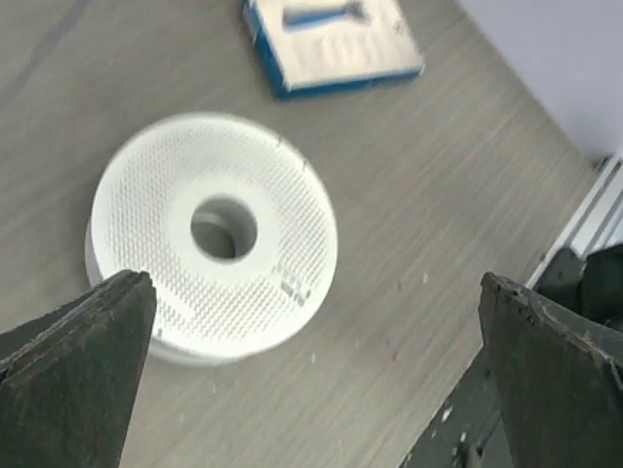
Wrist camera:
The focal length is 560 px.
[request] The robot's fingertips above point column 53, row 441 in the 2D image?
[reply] Yes
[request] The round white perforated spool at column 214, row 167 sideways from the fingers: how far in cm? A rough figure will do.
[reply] Left 9 cm
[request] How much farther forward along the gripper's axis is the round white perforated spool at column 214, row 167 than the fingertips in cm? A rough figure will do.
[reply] Approximately 24 cm
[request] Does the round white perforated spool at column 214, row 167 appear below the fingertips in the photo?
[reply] No
